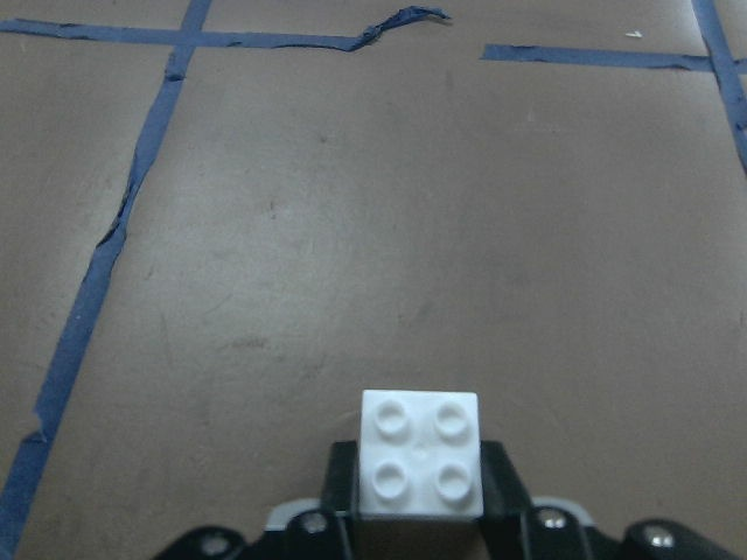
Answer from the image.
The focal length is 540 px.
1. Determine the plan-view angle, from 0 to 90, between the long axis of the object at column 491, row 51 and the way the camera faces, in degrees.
82
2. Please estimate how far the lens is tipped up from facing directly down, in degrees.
28
